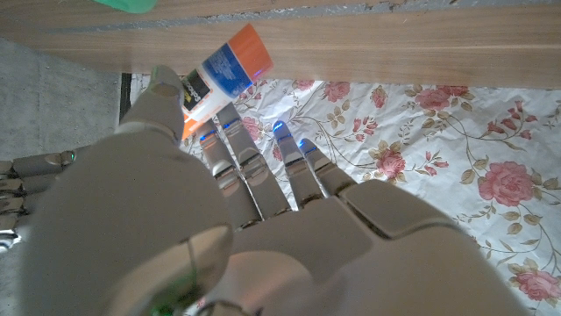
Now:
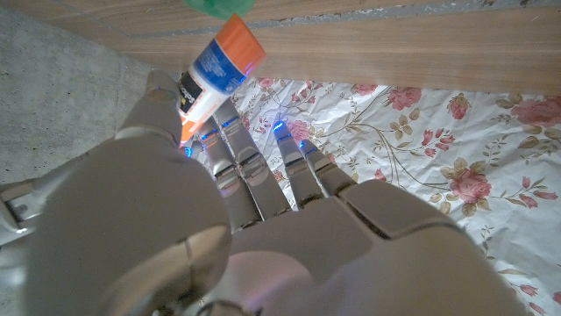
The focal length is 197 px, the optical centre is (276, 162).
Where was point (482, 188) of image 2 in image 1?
[399, 164]
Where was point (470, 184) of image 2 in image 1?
[390, 162]
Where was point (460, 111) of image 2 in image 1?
[380, 100]
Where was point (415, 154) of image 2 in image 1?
[349, 140]
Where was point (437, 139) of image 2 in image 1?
[364, 125]
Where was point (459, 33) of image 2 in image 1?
[359, 32]
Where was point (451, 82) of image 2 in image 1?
[372, 75]
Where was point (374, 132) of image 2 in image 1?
[314, 123]
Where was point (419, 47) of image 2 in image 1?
[334, 45]
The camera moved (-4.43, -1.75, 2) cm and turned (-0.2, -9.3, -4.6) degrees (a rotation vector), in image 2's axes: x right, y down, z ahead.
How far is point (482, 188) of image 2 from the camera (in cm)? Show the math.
Match in image 1: (399, 164)
Lens distortion: small
Corrected for the turn = (399, 164) rotated by (0.2, 9.3, 4.6) degrees = (448, 176)
Shift in x = 448 - 482 = -34 px
Pixels from centre = 448 - 276 = 172 px
Depth = (focal length * move right - pixels from centre * move ahead) / shift = (197 * (-4.43) - 172 * 2) / (-34) = (-872.71 - 344) / (-34) = -1216.71 / (-34) = 35.8 cm
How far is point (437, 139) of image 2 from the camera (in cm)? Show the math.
Match in image 1: (364, 125)
Lens distortion: small
Corrected for the turn = (364, 125) rotated by (0.2, 9.3, 4.6) degrees = (409, 130)
Shift in x = 409 - 437 = -28 px
Pixels from centre = 409 - 276 = 133 px
Depth = (focal length * move right - pixels from centre * move ahead) / shift = (197 * (-4.43) - 133 * 2) / (-28) = (-872.71 - 266) / (-28) = -1138.71 / (-28) = 40.7 cm
